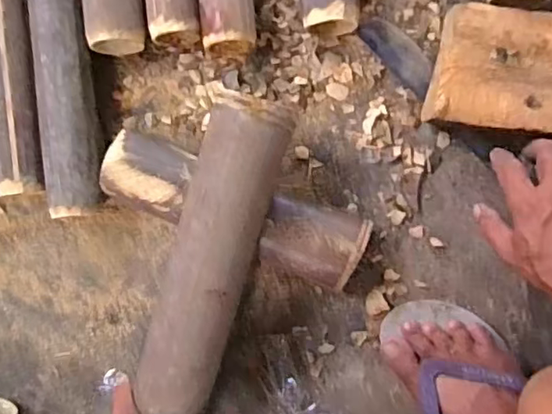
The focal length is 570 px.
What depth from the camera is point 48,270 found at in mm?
644

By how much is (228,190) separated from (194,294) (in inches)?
4.05

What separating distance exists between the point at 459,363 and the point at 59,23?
531mm

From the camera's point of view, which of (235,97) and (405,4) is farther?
(405,4)

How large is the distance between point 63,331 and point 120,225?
0.144 m

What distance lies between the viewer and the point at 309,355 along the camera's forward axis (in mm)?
618

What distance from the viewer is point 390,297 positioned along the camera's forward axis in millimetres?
607

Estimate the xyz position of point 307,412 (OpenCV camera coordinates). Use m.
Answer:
(0.033, 0.223, 0.607)

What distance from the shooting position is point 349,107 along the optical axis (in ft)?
2.025

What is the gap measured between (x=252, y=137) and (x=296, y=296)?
200 mm

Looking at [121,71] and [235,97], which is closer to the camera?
[235,97]

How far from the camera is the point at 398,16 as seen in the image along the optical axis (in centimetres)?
61.7

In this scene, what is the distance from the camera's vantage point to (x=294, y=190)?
622 mm

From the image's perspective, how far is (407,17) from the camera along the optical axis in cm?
61.6

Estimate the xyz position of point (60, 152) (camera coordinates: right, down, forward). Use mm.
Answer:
(-225, -56, 576)

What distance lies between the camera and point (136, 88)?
2.070 ft

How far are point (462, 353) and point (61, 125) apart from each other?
466mm

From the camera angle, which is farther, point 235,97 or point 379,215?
point 379,215

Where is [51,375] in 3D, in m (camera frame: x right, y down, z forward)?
(-0.265, 0.199, 0.638)

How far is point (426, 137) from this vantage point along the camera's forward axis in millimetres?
612

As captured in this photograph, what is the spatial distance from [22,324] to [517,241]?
0.539 m
